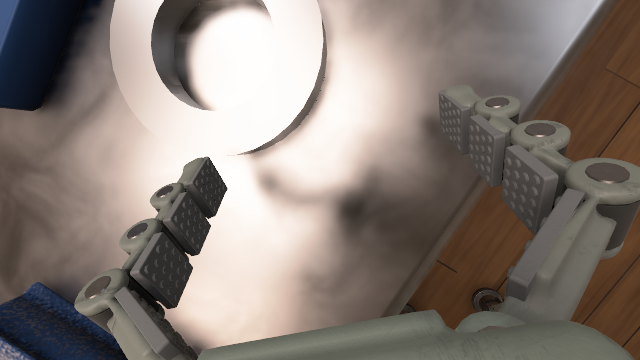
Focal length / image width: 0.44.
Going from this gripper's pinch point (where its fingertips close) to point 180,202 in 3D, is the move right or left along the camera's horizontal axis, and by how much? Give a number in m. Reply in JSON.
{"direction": "left", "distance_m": 0.059}

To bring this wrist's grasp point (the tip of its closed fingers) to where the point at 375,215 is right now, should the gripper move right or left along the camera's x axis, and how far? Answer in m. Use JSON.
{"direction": "right", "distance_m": 0.035}

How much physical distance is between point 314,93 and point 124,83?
11.6 centimetres

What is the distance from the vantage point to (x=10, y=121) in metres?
0.21

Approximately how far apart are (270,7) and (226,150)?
0.276ft

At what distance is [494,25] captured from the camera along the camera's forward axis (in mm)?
169

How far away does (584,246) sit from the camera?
6.4cm

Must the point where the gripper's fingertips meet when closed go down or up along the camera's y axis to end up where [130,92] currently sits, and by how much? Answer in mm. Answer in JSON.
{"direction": "up", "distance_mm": 35}

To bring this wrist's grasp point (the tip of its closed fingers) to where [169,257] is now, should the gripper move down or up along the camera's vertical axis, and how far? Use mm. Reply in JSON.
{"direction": "down", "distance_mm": 47}

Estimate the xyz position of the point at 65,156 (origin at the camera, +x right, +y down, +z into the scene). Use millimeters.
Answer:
(-186, -17, 213)

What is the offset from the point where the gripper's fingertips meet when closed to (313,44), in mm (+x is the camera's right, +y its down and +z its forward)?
(-5, -57, 13)

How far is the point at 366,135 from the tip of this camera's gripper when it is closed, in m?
0.05

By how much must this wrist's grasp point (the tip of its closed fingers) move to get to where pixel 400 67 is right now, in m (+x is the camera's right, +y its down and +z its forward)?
(0.048, -0.050, 0.029)

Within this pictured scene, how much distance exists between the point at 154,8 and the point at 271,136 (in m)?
0.10

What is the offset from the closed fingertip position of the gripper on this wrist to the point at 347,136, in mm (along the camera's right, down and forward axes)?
(16, -9, 38)

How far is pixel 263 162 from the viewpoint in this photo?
7.68 inches

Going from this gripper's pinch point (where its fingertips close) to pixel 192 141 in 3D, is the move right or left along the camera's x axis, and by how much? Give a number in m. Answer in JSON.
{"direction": "left", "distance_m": 0.079}

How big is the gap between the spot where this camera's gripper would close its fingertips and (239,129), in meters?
0.06

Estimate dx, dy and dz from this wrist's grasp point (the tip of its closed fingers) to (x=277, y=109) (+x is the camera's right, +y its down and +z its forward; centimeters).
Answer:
(-2.6, -2.2, 1.9)

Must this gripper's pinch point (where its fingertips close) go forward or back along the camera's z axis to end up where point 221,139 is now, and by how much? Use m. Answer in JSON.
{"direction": "forward", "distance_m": 0.025}
